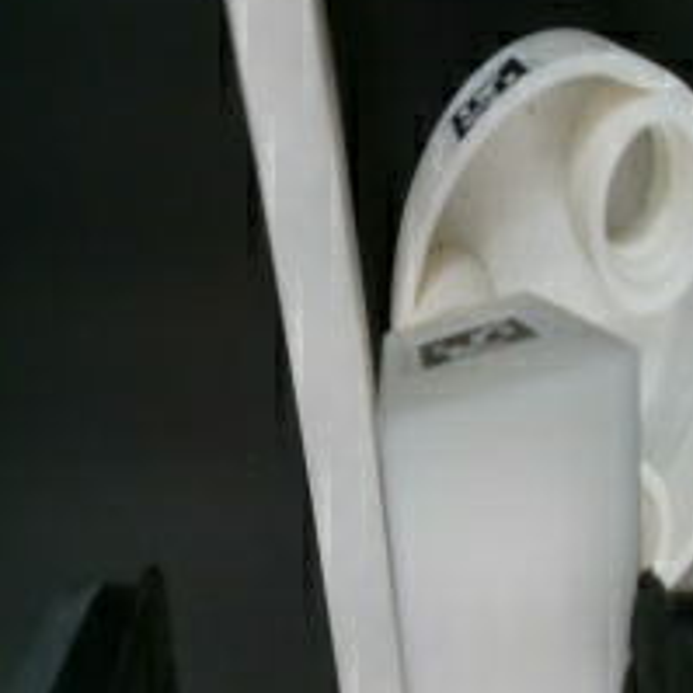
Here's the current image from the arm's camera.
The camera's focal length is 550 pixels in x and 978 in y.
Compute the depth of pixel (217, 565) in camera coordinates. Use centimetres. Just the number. 20.7
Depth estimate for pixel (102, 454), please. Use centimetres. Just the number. 19.8
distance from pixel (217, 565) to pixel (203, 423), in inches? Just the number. 1.3
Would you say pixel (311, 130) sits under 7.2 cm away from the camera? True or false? false
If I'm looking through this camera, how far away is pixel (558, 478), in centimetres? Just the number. 7.5
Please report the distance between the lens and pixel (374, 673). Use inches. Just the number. 7.0
